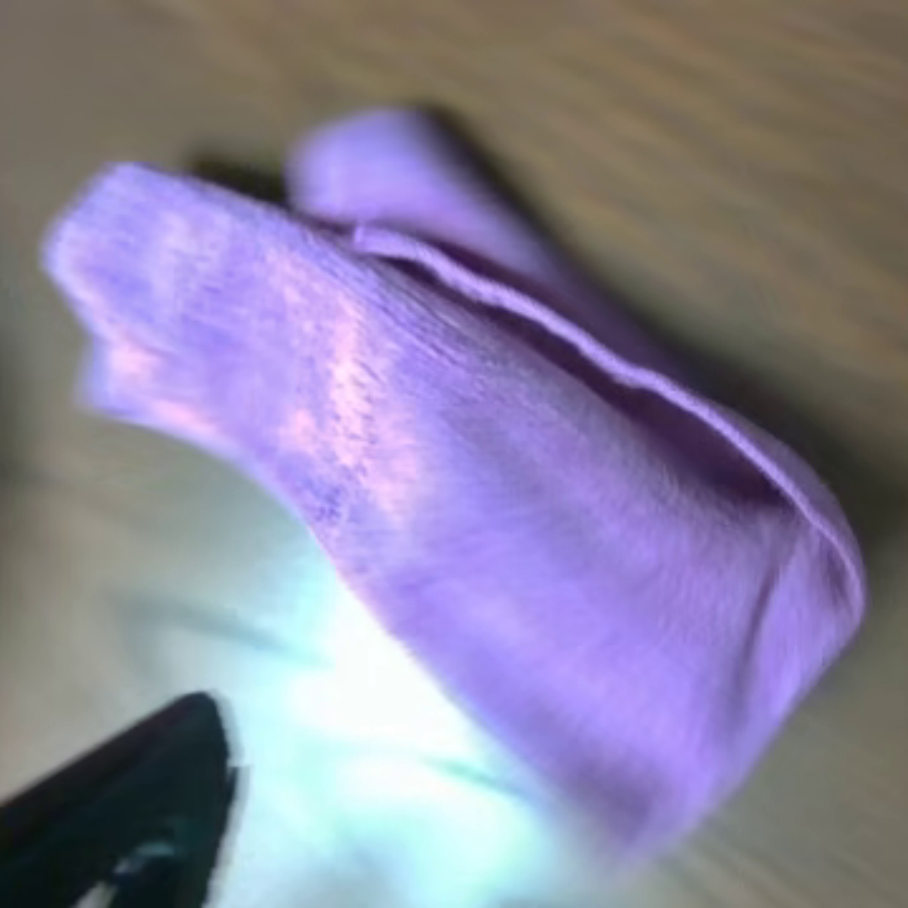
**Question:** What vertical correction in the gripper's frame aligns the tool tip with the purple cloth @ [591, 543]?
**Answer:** 6.0 cm down.

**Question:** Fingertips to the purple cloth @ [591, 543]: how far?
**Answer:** ~15.9 cm.

